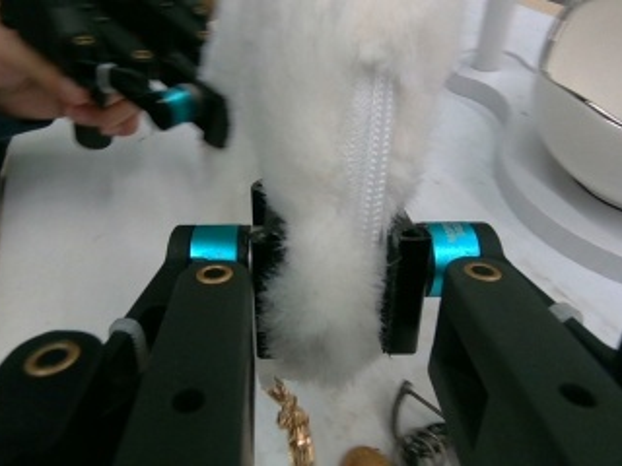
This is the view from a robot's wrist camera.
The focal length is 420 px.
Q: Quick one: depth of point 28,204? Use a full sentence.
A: Measured from the camera, point 28,204 is 28.0 centimetres away.
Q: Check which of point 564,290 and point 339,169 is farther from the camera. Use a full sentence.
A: Between point 564,290 and point 339,169, the more distant from the lens is point 564,290.
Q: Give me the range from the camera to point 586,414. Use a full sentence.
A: Judging by eye, point 586,414 is 4.6 centimetres from the camera.
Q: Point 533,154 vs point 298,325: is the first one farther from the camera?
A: yes
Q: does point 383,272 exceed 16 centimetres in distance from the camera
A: no
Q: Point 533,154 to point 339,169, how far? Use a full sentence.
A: Going straight from point 533,154 to point 339,169 covers 20.6 centimetres.
